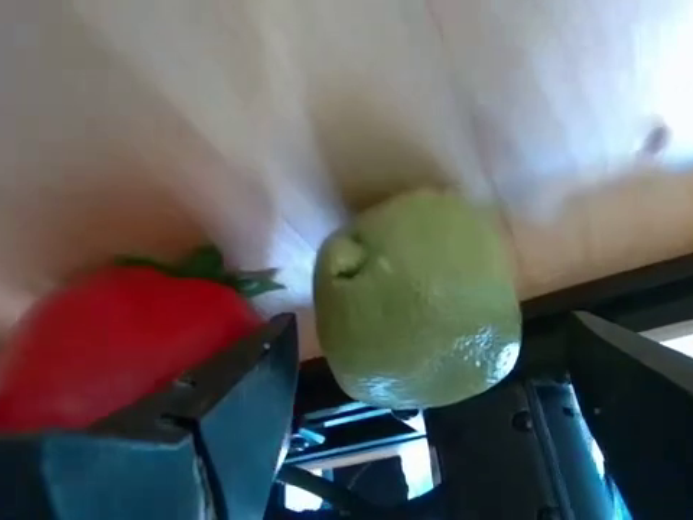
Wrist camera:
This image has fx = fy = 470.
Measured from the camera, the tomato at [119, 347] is 100 mm away.
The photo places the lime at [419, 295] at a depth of 89 mm.
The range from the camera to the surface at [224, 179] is 98 mm.
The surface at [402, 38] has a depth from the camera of 75 mm.
